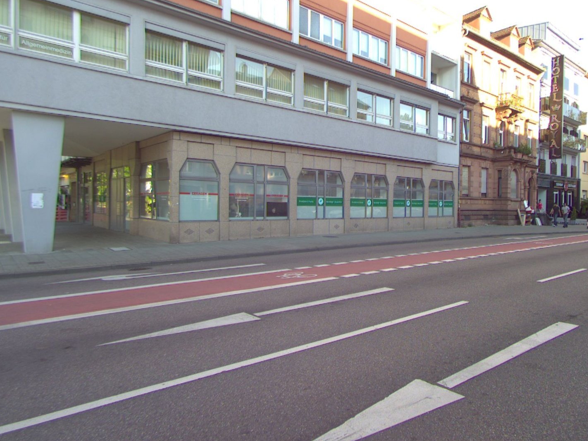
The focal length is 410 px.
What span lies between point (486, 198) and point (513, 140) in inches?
242

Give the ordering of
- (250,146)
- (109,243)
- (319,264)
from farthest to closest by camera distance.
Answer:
(250,146), (109,243), (319,264)

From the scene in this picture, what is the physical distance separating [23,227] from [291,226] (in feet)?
31.8

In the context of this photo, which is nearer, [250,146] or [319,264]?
[319,264]

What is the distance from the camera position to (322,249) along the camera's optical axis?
49.6 ft

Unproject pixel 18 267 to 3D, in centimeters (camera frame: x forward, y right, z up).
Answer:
(1040, -655, -106)

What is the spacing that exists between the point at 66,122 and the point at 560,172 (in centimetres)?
4010

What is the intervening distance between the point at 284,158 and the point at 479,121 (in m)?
17.5

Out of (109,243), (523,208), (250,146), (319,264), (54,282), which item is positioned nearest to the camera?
(54,282)

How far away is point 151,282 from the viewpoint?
8.74 meters

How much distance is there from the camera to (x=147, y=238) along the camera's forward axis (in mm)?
16382

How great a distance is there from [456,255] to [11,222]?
52.0 ft

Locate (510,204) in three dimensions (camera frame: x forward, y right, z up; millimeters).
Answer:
(28959, 15895, 1096)

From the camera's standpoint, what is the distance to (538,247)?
48.9ft

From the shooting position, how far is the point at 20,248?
44.8 ft

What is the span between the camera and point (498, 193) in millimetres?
29733

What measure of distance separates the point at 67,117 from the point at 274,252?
776cm

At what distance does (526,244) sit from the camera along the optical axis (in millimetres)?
16208

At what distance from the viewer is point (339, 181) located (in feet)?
68.0

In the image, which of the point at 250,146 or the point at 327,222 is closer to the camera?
the point at 250,146

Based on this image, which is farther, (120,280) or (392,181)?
(392,181)

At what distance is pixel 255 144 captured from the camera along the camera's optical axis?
1713 centimetres

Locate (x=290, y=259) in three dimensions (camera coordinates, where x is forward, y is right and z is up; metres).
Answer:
(12.23, -0.09, -1.11)
